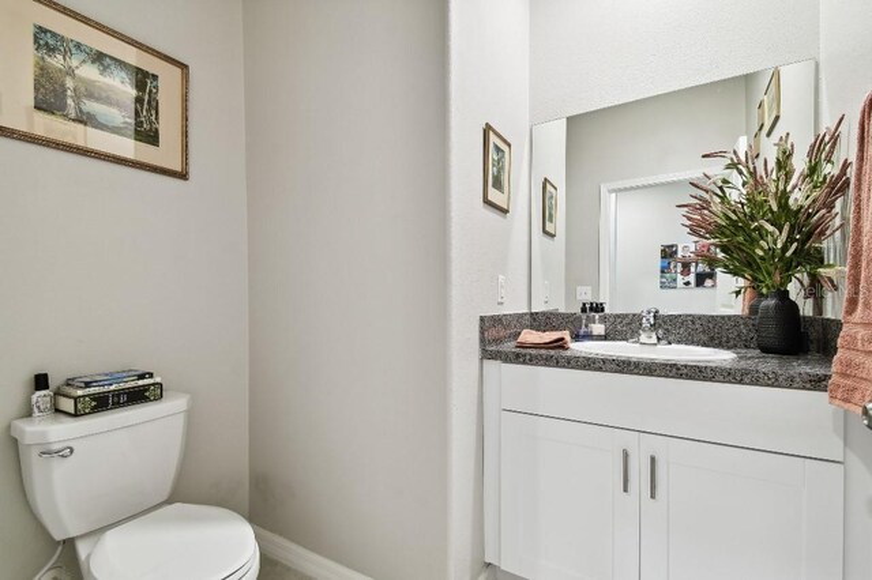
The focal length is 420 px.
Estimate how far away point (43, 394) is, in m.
1.242
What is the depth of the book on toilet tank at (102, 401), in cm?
126.1
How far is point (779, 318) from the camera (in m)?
1.326
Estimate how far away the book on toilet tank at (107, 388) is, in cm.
125.3
